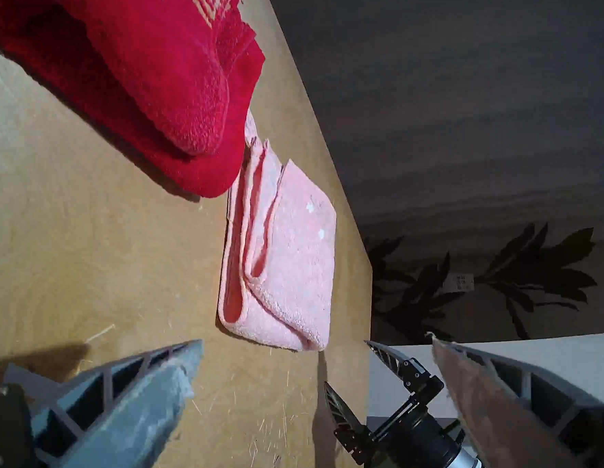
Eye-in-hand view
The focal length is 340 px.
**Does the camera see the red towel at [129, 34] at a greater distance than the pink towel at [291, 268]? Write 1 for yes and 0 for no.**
0

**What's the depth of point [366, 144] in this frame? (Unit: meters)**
1.193

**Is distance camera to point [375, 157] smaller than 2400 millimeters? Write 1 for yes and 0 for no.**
1

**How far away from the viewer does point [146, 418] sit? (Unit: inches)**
3.1

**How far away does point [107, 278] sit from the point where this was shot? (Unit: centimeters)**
17.9

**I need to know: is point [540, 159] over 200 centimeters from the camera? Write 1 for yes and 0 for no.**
0

